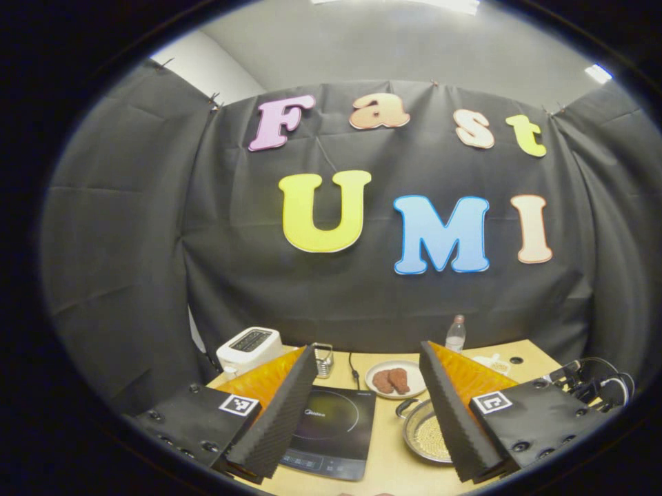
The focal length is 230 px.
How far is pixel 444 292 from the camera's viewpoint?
0.686 meters

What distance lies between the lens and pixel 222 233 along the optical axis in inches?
32.73

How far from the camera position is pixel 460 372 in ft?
0.283

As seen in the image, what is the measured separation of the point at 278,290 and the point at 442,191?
2.384 feet

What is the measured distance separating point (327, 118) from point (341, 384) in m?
1.111

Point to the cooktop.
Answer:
(329, 430)

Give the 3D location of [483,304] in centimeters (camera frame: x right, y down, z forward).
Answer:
(56.0, 24.4, 65.1)

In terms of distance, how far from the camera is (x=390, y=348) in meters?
0.751

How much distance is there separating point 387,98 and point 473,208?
0.656 metres

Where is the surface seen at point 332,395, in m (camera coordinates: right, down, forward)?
(-0.015, 0.436, 0.458)

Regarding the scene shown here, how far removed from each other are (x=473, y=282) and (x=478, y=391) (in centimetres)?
74.0

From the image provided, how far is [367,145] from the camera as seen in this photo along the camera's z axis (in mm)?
733

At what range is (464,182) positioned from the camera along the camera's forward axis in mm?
657

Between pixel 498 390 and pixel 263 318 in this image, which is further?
pixel 263 318

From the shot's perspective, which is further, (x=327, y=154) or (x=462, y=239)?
(x=327, y=154)

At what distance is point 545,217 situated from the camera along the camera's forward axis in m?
0.560

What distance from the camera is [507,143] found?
0.606 meters

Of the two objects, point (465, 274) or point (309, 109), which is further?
point (309, 109)
